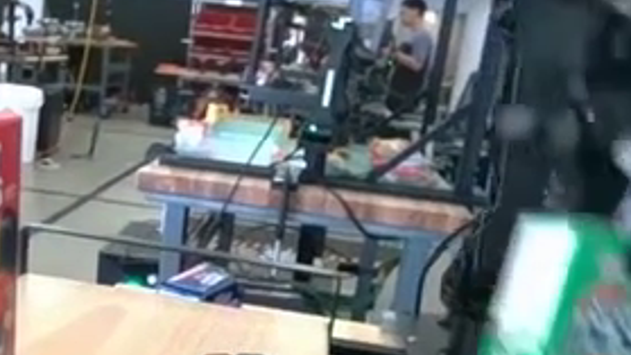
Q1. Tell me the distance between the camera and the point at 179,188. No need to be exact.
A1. Around 1.8m.

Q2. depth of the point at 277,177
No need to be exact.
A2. That's 1.8m.

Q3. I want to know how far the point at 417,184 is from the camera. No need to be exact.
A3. It's about 1.9m away.

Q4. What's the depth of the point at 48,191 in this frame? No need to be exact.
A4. Approximately 4.6m.

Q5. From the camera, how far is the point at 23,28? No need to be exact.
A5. That's 5.5m.

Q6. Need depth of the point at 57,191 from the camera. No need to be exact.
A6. Looks like 4.6m.

